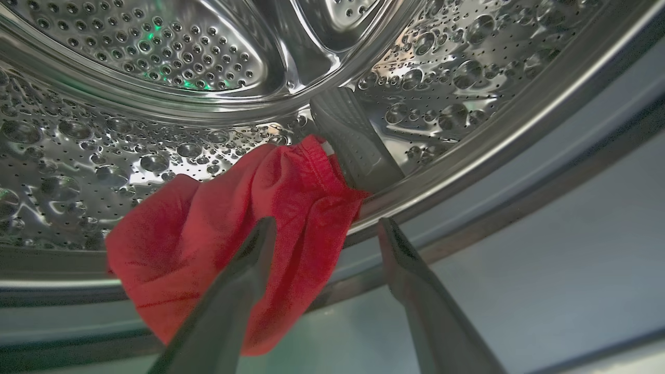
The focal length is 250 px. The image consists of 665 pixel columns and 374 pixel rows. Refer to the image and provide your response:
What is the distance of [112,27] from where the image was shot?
0.24m

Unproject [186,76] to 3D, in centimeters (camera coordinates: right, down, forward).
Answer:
(-17.5, -14.8, 29.7)

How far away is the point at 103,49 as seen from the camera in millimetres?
254

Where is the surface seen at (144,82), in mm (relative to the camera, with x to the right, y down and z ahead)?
(-219, -137, 287)

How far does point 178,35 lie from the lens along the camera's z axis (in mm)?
267

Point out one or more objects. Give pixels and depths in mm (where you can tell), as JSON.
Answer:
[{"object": "grey ribbed paddle", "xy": [354, 141]}, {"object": "bright red soft fabric garment", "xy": [234, 218]}, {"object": "shiny perforated steel drum", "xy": [156, 51], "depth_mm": 272}]

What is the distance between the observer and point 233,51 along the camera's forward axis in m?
0.29

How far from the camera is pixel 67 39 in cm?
23.7

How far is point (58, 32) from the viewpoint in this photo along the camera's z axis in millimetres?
231

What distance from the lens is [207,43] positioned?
0.28m

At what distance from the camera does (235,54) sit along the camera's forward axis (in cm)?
29.2
